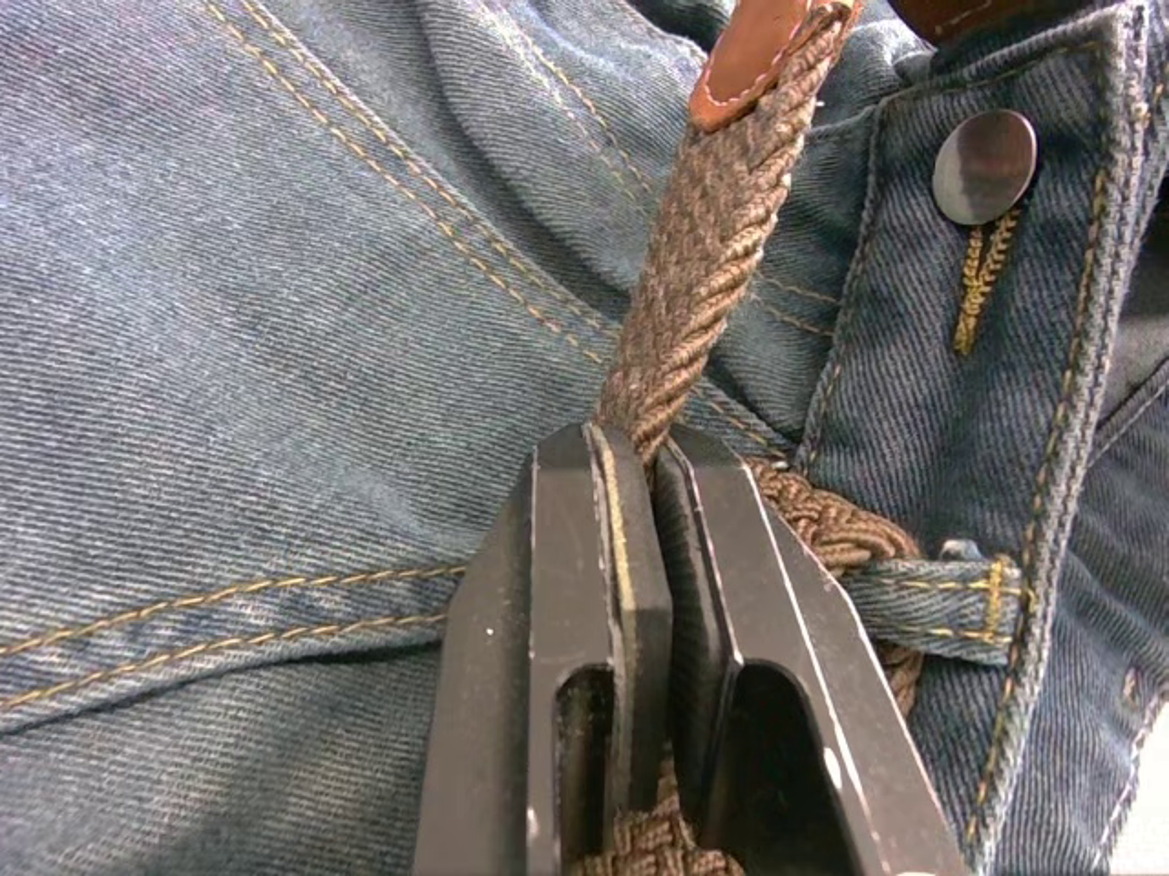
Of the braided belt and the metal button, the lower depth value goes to the braided belt.
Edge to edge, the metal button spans 1.6 centimeters.
